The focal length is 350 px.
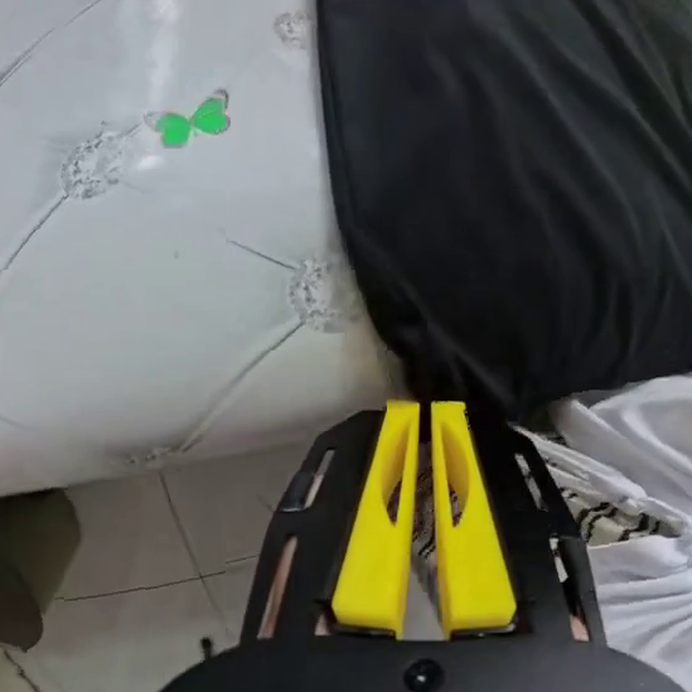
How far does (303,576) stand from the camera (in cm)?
6.3

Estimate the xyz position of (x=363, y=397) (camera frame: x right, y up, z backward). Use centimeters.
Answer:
(0.8, -2.5, -17.1)

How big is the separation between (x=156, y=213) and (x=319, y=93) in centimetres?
9.2

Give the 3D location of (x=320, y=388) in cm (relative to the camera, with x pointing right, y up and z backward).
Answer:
(-1.2, -1.9, -16.4)

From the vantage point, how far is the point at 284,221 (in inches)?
5.98

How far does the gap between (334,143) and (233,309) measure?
0.085 m

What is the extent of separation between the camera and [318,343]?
0.160m

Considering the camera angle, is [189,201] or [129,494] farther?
[129,494]

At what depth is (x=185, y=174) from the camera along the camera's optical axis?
140 mm

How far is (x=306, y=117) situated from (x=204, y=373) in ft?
0.403

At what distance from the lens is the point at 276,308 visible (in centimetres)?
15.3

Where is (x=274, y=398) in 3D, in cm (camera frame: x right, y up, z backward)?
(-3.3, -2.3, -15.9)

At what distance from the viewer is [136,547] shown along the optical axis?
32.14 inches

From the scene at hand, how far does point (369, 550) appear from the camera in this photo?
0.067 meters

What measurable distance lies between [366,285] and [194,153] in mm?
97

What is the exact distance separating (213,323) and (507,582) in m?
0.138

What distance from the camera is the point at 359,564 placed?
6.4 centimetres

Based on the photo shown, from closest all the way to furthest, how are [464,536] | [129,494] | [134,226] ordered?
[464,536]
[134,226]
[129,494]

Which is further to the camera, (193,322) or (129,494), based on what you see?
(129,494)

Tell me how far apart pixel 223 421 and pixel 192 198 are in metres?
0.097

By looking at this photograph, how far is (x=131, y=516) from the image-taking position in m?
0.824

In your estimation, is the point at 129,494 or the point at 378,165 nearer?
the point at 378,165

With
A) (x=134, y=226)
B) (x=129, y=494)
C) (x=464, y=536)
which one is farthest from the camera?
(x=129, y=494)
